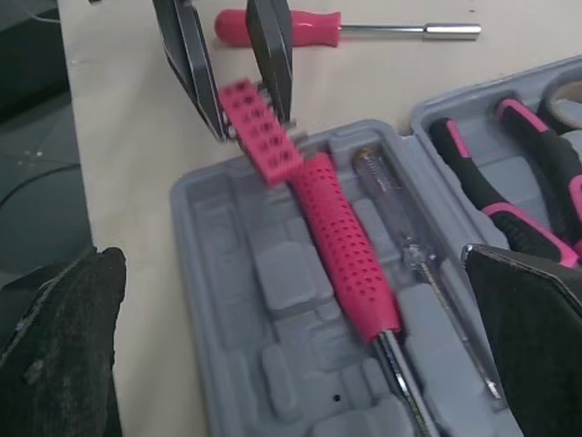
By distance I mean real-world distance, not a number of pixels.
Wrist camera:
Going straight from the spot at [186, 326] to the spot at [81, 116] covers 178 millimeters.
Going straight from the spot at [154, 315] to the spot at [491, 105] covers 201 millimeters.
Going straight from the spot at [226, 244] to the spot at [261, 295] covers 36 millimeters.
